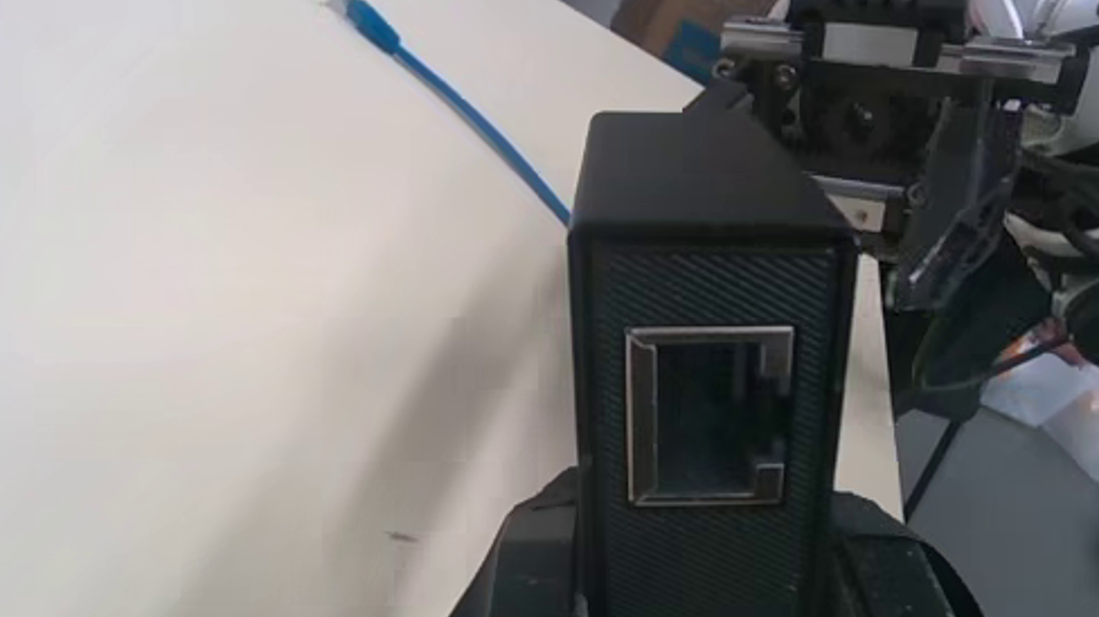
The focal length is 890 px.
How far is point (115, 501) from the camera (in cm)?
19.3
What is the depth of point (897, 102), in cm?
19.5
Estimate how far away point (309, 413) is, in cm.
23.9
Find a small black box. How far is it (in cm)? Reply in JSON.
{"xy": [712, 257], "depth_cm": 6.8}
